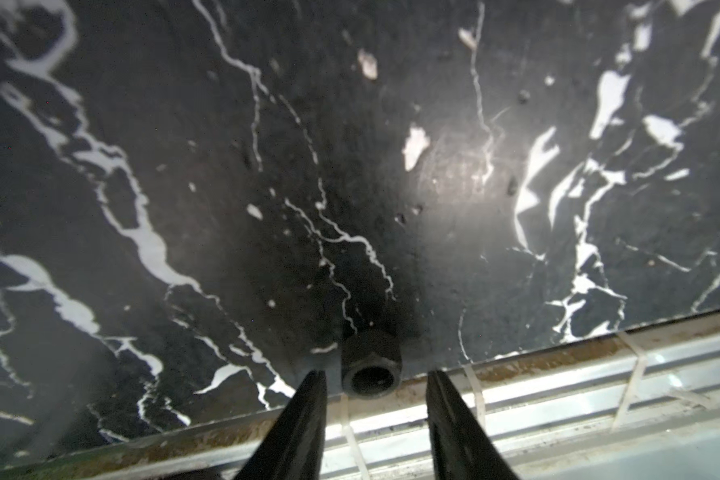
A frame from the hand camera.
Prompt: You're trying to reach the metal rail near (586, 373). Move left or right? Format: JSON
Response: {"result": "right"}

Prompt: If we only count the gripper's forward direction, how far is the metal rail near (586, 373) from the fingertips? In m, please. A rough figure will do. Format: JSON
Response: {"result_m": 0.02}

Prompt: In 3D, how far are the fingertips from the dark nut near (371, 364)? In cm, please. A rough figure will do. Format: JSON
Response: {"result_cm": 1}

